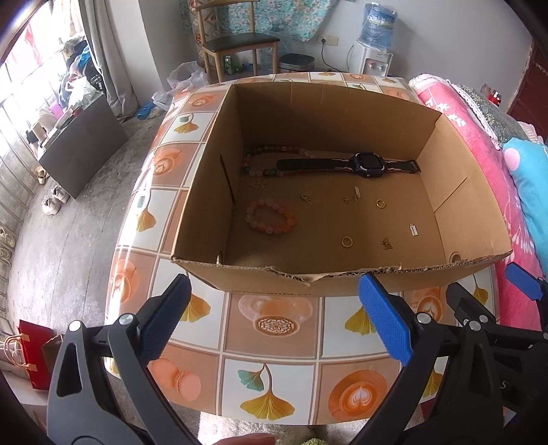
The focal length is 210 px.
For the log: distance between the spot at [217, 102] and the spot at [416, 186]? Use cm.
Roughly 42.2 cm in a straight line.
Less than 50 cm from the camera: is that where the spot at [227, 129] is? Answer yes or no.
Yes.
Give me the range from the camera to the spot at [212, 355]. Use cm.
Estimated at 17.8 cm.
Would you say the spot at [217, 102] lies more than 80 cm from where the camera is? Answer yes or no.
No.
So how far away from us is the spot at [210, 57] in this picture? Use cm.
Around 110.7 cm.
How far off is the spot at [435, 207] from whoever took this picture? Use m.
The spot at [435, 207] sits about 0.253 m away.
